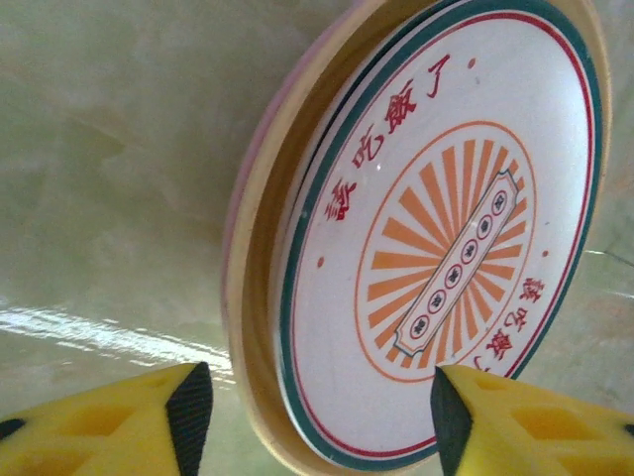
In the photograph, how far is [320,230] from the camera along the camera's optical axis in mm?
109

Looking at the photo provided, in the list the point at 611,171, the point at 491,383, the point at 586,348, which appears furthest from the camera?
the point at 586,348

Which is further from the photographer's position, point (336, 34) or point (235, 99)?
point (235, 99)

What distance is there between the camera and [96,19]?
3.89 inches

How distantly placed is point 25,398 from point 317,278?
0.10 metres

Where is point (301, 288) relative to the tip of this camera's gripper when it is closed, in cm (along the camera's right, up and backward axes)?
(-0.5, 1.6, -1.5)

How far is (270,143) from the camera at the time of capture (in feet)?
0.30

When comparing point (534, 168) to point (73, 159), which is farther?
point (534, 168)

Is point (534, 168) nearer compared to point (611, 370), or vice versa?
point (534, 168)

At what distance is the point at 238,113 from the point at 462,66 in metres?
0.07

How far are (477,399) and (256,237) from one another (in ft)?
0.20

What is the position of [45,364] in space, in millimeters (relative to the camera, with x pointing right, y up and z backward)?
(-83, -39, -118)

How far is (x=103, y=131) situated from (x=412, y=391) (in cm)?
15.1

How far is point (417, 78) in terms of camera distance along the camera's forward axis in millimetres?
113

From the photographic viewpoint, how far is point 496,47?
12.9cm

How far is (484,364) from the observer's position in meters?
0.20

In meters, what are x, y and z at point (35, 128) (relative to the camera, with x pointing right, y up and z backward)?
(-0.073, 0.028, -0.099)

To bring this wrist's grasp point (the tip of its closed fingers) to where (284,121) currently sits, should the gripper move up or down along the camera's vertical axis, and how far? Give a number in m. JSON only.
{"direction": "up", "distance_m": 0.057}

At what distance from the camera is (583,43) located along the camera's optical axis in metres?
0.15

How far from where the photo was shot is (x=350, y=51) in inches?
3.94

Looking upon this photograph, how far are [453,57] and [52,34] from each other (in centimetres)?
11.0

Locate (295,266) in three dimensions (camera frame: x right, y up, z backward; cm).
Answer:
(-0.6, -0.8, -10.5)

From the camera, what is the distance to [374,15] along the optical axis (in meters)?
0.10

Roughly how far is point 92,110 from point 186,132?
25mm

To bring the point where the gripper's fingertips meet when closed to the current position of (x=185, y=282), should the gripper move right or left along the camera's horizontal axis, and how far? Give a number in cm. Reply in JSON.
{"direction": "left", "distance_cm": 4.6}

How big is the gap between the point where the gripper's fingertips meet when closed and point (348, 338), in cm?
4.1

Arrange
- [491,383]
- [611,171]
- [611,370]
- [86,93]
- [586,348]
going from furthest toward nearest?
1. [611,370]
2. [586,348]
3. [611,171]
4. [86,93]
5. [491,383]
